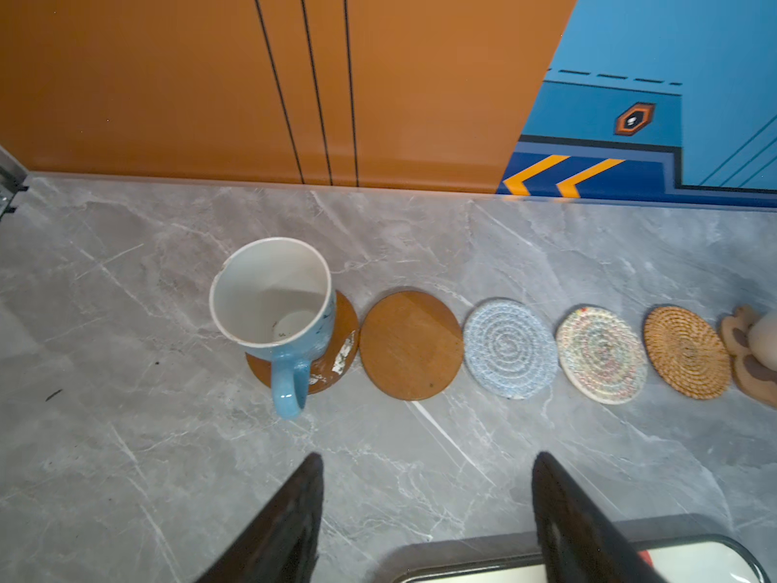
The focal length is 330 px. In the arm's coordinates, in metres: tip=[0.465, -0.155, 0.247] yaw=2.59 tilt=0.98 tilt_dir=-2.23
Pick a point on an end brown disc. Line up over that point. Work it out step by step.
End brown disc: at (346, 328)
Going straight down, the gripper lands at: (387, 479)
Offset right in the image ≈ -0.049 m
Offset up in the image ≈ 0.128 m
Image right, in the arm's axes = (cos(yaw), sin(yaw)) = (cos(2.59), sin(2.59)) = (-0.852, 0.524)
Image up, in the arm's axes = (-sin(yaw), cos(yaw)) = (-0.524, -0.852)
Move = offset right × image right + offset up × image up = -0.049 × (-0.852, 0.524) + 0.128 × (-0.524, -0.852) = (-0.025, -0.135) m
Target = tip + move = (0.465, -0.155) + (-0.025, -0.135) = (0.440, -0.290) m
Distance to move = √((-0.025)² + (-0.135)²) = 0.137 m
Lined up to begin with (within 0.02 m)? 0.137 ≥ 0.02, so no
